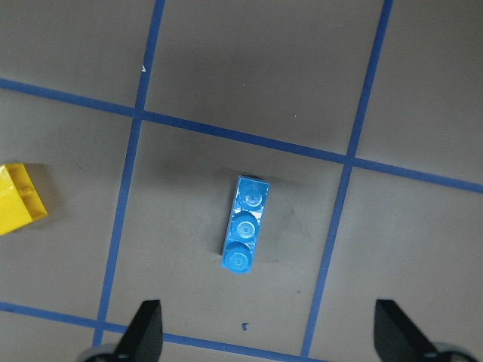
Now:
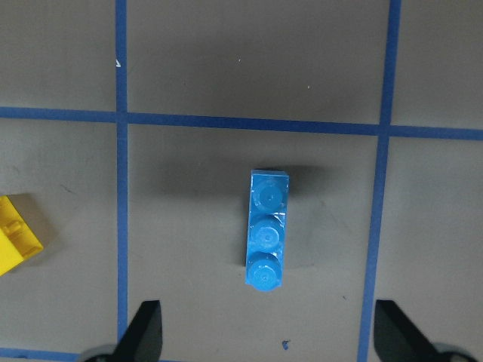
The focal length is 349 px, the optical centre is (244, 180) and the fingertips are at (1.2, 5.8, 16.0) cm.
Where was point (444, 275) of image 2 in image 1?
[379, 283]
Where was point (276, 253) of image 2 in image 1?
[250, 244]
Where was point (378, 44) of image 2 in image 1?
[355, 91]
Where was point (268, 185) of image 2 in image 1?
[252, 188]
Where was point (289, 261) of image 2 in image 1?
[258, 255]
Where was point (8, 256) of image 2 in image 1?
[18, 216]
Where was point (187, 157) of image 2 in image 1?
[187, 156]
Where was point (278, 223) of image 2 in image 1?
[255, 220]
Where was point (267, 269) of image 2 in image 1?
[241, 256]
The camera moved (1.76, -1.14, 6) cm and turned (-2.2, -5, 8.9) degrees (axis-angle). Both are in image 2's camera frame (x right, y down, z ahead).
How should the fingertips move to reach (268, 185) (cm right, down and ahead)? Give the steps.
Match in image 1: (252, 188)
Lens distortion: small
With the camera's turn undone = (252, 188) rotated by (2.2, 5, -8.9) degrees = (283, 171)
Disparity in x = 283 - 268 = 15 px
Pixels from centre = 283 - 244 = 39 px
Depth = (focal length · move right - pixels from centre · move ahead) / disparity = (349 · 1.76 - 39 · 6) / 15 = (614.24 - 234) / 15 = 380.24 / 15 = 25.3 cm
Right of the camera = (x - centre x) · depth / focal length = (268 - 244) · 25.3 / 349 = 1.7 cm
Down from the camera = (y - centre y) · depth / focal length = (185 - 180) · 25.3 / 349 = 0.4 cm
Offset = (right, down, depth) - fingertips = (1.7, 0.4, 25.3) - (1.2, 5.8, 16.0) = (0.5, -5.4, 9.3) cm
If I closed now, would that point be between the fingertips? no
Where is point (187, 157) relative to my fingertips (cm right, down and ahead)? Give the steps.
Match in image 1: (187, 156)
Lens distortion: small
With the camera's turn undone = (187, 156) rotated by (2.2, 5, -8.9) degrees = (214, 150)
Disparity in x = 214 - 187 = 27 px
Pixels from centre = 214 - 244 = -30 px
Depth = (focal length · move right - pixels from centre · move ahead) / disparity = (349 · 1.76 - (-30) · 6) / 27 = (614.24 - (-180)) / 27 = 794.24 / 27 = 29.4 cm
Right of the camera = (x - centre x) · depth / focal length = (187 - 244) · 29.4 / 349 = -4.8 cm
Down from the camera = (y - centre y) · depth / focal length = (157 - 180) · 29.4 / 349 = -1.9 cm
Offset = (right, down, depth) - fingertips = (-4.8, -1.9, 29.4) - (1.2, 5.8, 16.0) = (-6.0, -7.7, 13.4) cm
If I closed now, would that point be between the fingertips? no
